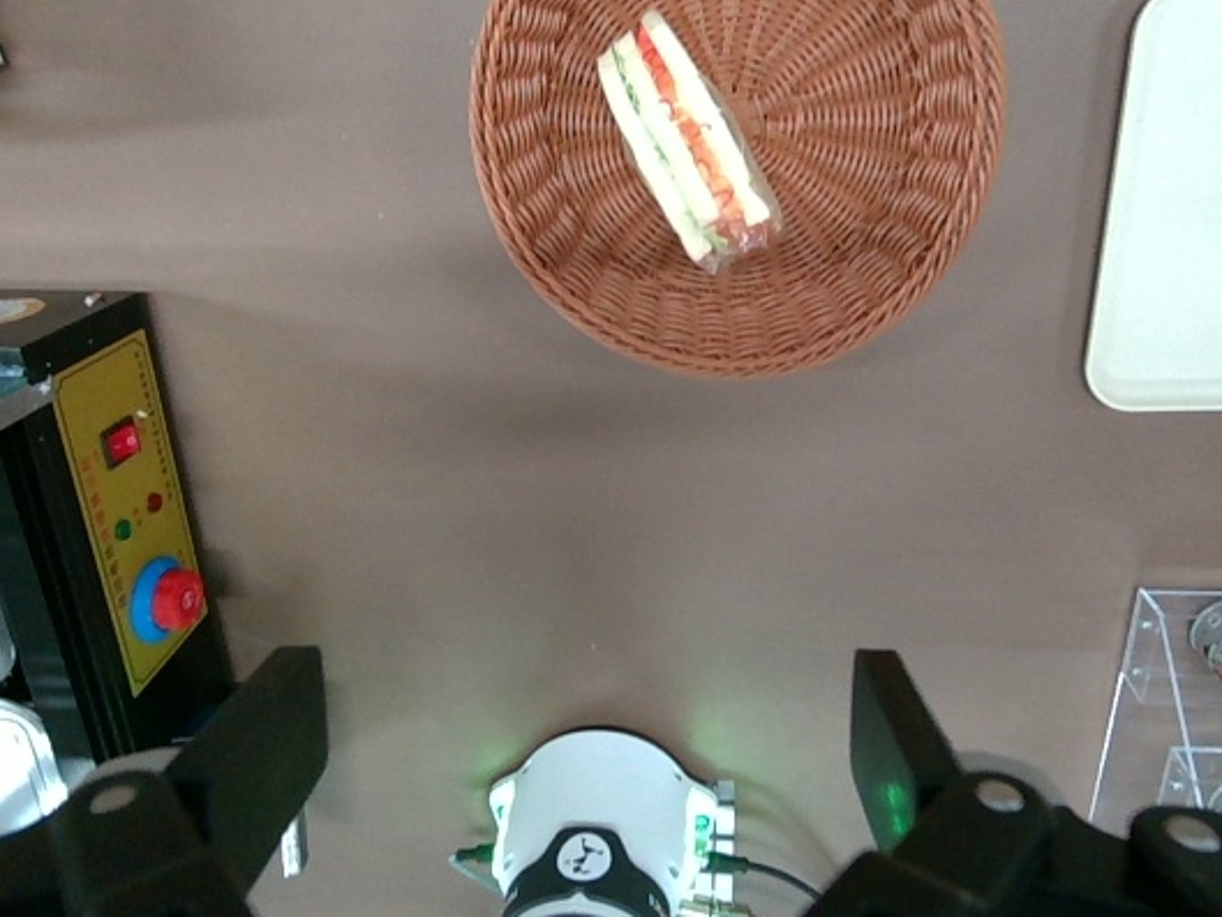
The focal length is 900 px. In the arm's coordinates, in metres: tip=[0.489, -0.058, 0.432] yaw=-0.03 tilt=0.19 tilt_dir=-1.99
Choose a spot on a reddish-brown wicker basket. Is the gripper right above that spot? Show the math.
Reddish-brown wicker basket: pixel (888, 38)
Where the gripper would land: (686, 231)
Error right in the image ~ 0.116 m
Error up in the image ~ 0.114 m
Image right, in the arm's axes = (cos(yaw), sin(yaw)) = (cos(-0.03), sin(-0.03)) = (1.000, -0.030)
Image up, in the arm's axes = (-sin(yaw), cos(yaw)) = (0.030, 1.000)
Move = error right * image right + error up * image up = 0.116 * (1.000, -0.030) + 0.114 * (0.030, 1.000) = (0.119, 0.111) m
New position = tip + move = (0.489, -0.058) + (0.119, 0.111) = (0.608, 0.053) m
Distance to move = sqrt(0.119**2 + 0.111**2) = 0.163 m
Lined up (within 0.02 m)? 0.163 >= 0.02, so no
